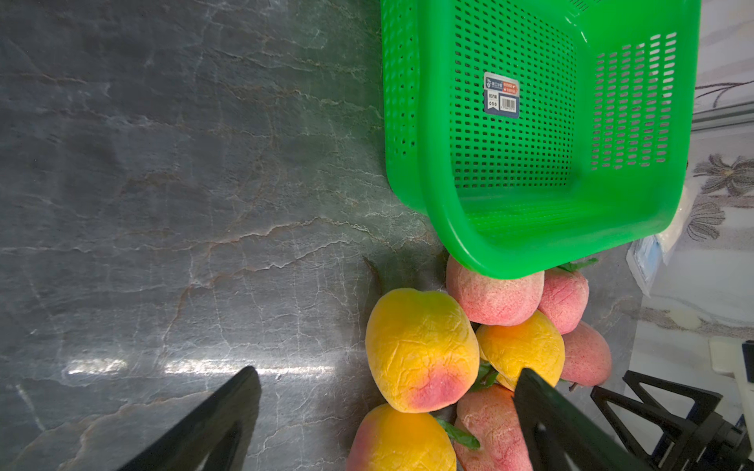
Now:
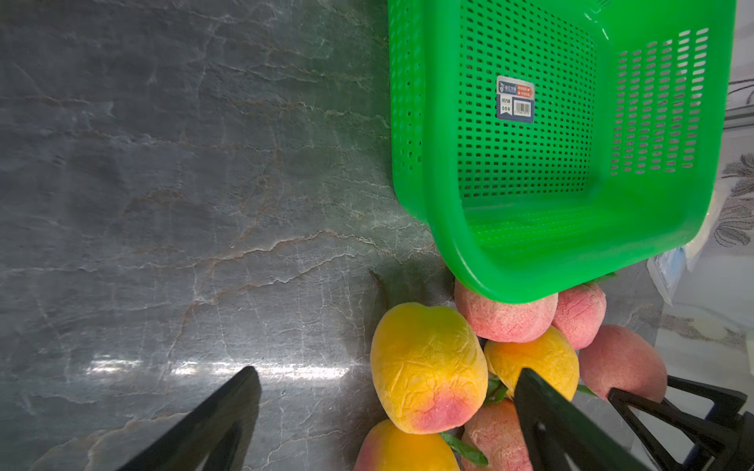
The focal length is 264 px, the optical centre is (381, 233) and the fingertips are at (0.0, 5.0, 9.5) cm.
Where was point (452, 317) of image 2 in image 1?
[445, 300]
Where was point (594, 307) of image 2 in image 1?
[578, 292]
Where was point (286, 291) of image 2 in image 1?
[282, 276]
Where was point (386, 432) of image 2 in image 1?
[382, 415]
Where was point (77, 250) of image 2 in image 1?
[72, 230]
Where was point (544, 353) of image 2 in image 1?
[532, 335]
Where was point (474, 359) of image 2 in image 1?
[466, 337]
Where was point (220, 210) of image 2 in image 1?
[217, 194]
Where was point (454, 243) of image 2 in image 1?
[448, 218]
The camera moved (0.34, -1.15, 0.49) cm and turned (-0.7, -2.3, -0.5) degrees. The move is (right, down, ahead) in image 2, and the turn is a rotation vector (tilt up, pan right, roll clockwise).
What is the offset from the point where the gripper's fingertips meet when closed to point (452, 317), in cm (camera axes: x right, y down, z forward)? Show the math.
Same point in image 1: (445, 300)
Lens distortion: small
With the camera's turn undone = (445, 300) rotated by (0.7, 2.3, 0.5) degrees = (456, 298)
Disparity in y = 298 - 317 = -19 px
Pixels from centre = 298 - 233 = 65 px
Depth = (focal length * move down - pixels from centre * move ahead) / disparity = (264 * (-1.15) - 65 * 0.49) / (-19) = (-303.6 - 31.85) / (-19) = -335.45 / (-19) = 17.7 cm
Right of the camera ≈ 4.8 cm
Down from the camera ≈ 5.3 cm
Offset = (right, down, depth) - fingertips = (4.8, 5.3, 17.7) - (0.0, 5.0, 9.5) = (4.8, 0.3, 8.2) cm
Between the fingers? no
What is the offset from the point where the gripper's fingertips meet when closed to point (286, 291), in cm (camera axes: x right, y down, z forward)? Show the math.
Same point in image 1: (282, 276)
Lens distortion: small
With the camera's turn undone = (282, 276) rotated by (0.7, 2.3, 0.5) degrees = (294, 271)
Disparity in y = 271 - 291 = -20 px
Pixels from centre = 271 - 233 = 38 px
Depth = (focal length * move down - pixels from centre * move ahead) / disparity = (264 * (-1.15) - 38 * 0.49) / (-20) = (-303.6 - 18.62) / (-20) = -322.22 / (-20) = 16.1 cm
Right of the camera = (x - centre x) * depth / focal length = (286 - 381) * 16.1 / 264 = -5.8 cm
Down from the camera = (y - centre y) * depth / focal length = (291 - 233) * 16.1 / 264 = 3.5 cm
Offset = (right, down, depth) - fingertips = (-5.8, 3.5, 16.1) - (0.0, 5.0, 9.5) = (-5.8, -1.5, 6.6) cm
Between the fingers? no
